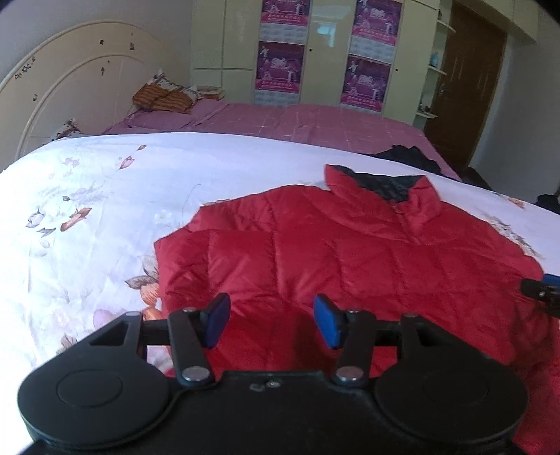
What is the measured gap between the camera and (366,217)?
0.259 metres

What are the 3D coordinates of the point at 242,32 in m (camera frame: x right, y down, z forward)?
(-0.269, -1.613, 1.531)

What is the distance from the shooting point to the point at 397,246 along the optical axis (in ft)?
0.758

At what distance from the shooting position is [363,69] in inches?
65.83

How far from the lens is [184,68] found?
158.6 cm

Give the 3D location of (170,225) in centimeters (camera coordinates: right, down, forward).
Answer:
(-10.8, -1.3, 24.8)

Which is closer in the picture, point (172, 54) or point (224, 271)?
point (224, 271)

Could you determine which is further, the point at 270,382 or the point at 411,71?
the point at 411,71

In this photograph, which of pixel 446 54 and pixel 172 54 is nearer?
pixel 172 54

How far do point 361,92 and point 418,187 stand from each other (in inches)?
76.55

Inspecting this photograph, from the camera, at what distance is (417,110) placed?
1.981 metres

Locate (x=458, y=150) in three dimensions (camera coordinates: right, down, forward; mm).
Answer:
(2101, -1013, 2307)

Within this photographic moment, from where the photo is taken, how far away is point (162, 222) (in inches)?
9.83

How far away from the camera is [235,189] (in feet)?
0.992

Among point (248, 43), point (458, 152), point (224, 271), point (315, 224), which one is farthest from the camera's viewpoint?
point (458, 152)

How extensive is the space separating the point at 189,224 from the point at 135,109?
1373mm

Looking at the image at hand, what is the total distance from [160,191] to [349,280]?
0.769ft

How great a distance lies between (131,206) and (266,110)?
4.725 ft

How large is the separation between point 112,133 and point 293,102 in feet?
4.837

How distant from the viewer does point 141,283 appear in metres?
0.194

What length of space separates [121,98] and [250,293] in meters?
1.374

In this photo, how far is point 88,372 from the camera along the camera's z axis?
0.164 feet

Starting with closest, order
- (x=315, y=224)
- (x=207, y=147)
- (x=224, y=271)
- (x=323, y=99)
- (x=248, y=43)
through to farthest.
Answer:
(x=224, y=271)
(x=315, y=224)
(x=207, y=147)
(x=248, y=43)
(x=323, y=99)
